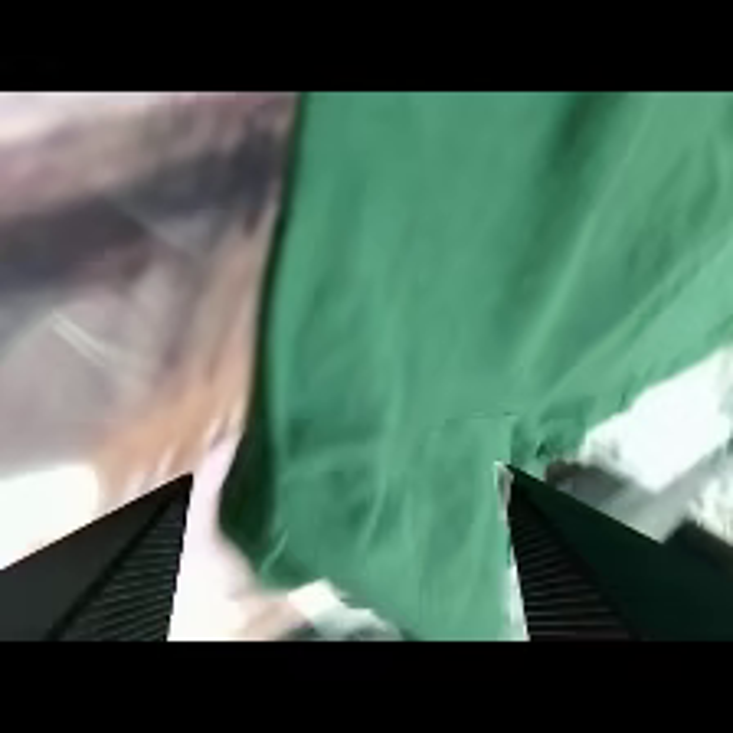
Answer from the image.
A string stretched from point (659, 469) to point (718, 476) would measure 0.22 m.
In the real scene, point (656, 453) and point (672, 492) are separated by 0.12 m, point to point.
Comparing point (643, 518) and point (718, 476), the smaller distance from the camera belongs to point (643, 518).
